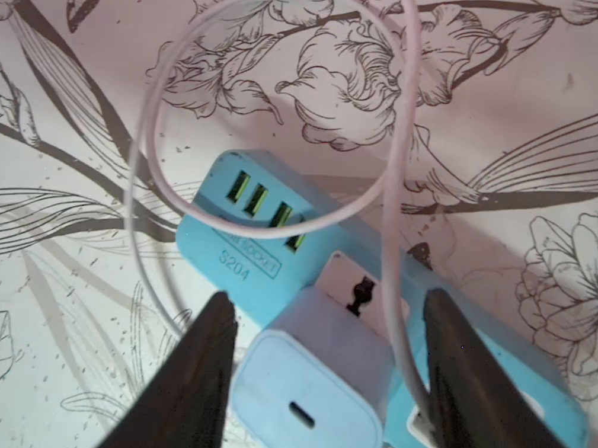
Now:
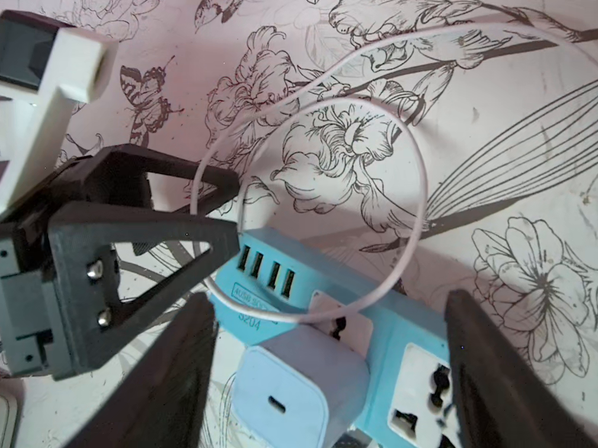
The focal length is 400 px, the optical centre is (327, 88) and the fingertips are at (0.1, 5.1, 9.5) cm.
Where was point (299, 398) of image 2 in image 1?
[338, 413]
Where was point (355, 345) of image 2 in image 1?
[380, 327]
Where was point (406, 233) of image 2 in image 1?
[448, 201]
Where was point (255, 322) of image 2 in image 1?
[243, 269]
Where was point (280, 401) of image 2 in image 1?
[306, 411]
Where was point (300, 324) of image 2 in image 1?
[308, 288]
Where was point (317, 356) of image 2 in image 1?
[348, 346]
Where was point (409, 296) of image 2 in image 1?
[436, 273]
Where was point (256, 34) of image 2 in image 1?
out of view
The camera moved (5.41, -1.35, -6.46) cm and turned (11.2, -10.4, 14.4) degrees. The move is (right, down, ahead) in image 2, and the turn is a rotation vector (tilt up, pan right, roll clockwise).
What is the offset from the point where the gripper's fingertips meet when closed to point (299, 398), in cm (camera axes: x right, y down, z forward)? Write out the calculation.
In image 1: (338, 413)
Lens distortion: small
With the camera's turn undone = (338, 413) rotated by (-11.2, 10.4, -14.4) degrees = (537, 562)
Parallax in x = 537 - 299 = 238 px
Pixels from centre = 537 - 327 = 210 px
Depth = (focal length * move right - pixels from centre * move ahead) / parallax = (400 * 5.41 - 210 * (-6.46)) / 238 = (2164 - (-1356.6)) / 238 = 3520.6 / 238 = 14.8 cm
Right of the camera ≈ -1.0 cm
Down from the camera ≈ 10.7 cm
From the fingertips = (right, down, depth) - fingertips = (-1.0, 10.7, 14.8) - (0.1, 5.1, 9.5) = (-1.1, 5.6, 5.3) cm
If I closed now, would that point be between the fingertips? no
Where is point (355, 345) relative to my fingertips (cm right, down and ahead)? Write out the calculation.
In image 1: (380, 327)
Lens distortion: small
With the camera's turn undone = (380, 327) rotated by (-11.2, 10.4, -14.4) degrees = (554, 431)
Parallax in x = 554 - 355 = 199 px
Pixels from centre = 554 - 327 = 227 px
Depth = (focal length * move right - pixels from centre * move ahead) / parallax = (400 * 5.41 - 227 * (-6.46)) / 199 = (2164 - (-1466.42)) / 199 = 3630.42 / 199 = 18.2 cm
Right of the camera ≈ 1.3 cm
Down from the camera ≈ 10.9 cm
From the fingertips = (right, down, depth) - fingertips = (1.3, 10.9, 18.2) - (0.1, 5.1, 9.5) = (1.2, 5.8, 8.7) cm
If I closed now, would that point be between the fingertips? no
